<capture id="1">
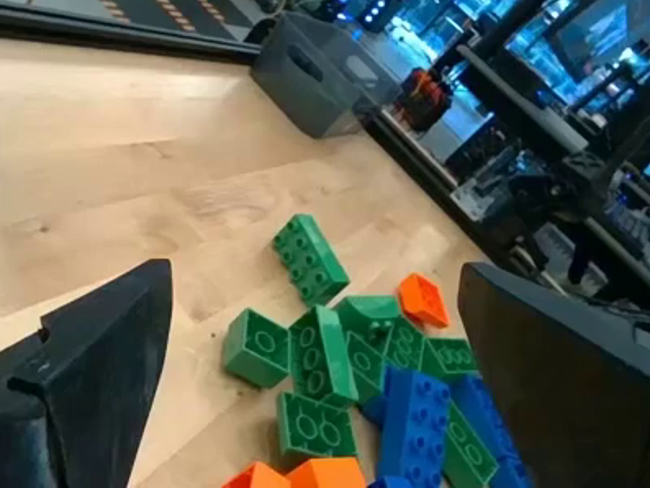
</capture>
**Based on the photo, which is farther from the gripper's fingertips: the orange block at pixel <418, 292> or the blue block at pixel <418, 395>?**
The orange block.

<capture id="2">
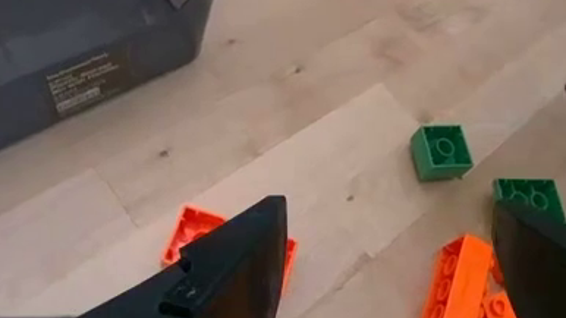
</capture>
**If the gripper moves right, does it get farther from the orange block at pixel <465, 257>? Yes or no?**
No.

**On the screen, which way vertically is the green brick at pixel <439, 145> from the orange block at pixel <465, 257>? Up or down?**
Up.

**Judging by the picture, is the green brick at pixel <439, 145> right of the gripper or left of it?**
Right.

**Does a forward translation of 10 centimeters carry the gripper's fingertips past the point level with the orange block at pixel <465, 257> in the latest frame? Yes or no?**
No.

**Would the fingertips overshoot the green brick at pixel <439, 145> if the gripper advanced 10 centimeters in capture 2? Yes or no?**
No.

